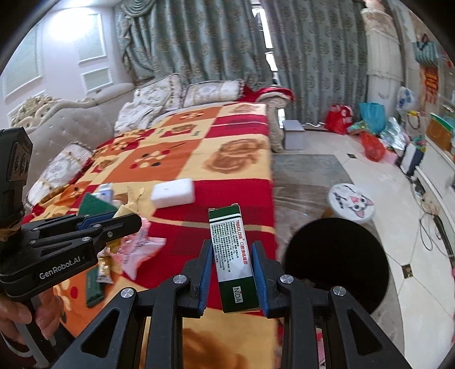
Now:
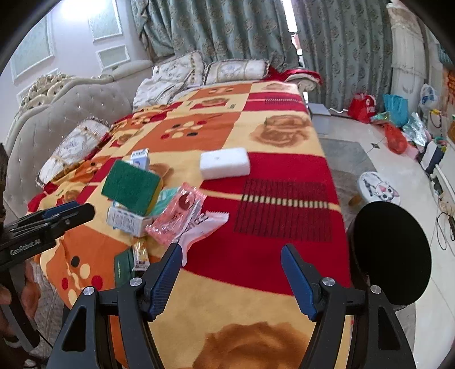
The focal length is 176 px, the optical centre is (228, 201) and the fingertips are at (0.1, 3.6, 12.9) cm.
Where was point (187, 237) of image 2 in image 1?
[135, 257]
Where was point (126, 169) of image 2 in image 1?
[92, 201]
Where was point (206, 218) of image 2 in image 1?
[147, 243]
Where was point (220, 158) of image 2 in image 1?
[168, 189]
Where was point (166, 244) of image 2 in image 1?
[120, 262]
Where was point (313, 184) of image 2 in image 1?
[250, 208]
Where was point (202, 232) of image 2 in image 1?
[146, 253]
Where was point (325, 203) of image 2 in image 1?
[259, 225]
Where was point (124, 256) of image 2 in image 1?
[93, 271]
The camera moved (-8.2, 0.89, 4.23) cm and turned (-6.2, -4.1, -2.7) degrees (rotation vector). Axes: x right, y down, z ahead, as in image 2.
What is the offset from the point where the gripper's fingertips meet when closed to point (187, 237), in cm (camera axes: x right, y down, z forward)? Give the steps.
Same point in image 1: (135, 257)
Lens distortion: too large to triangulate
Estimated depth ≈ 21.6 cm
Right of the camera ≈ -5.2 cm
Down from the camera ≈ 4.6 cm
From the fingertips = (right, down, depth) - fingertips = (-5.2, 4.6, 21.6) - (0.1, 3.6, 12.9) = (-5.3, 1.0, 8.7) cm
Between the fingers? no
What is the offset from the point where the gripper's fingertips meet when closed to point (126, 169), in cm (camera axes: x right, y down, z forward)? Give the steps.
Same point in image 1: (92, 201)
Lens distortion: too large to triangulate
Estimated depth ≈ 24.7 cm
Right of the camera ≈ -16.6 cm
Down from the camera ≈ -5.2 cm
From the fingertips = (right, down, depth) - fingertips = (-16.6, -5.2, 24.7) - (0.1, 3.6, 12.9) = (-16.7, -8.8, 11.8) cm
Between the fingers? no
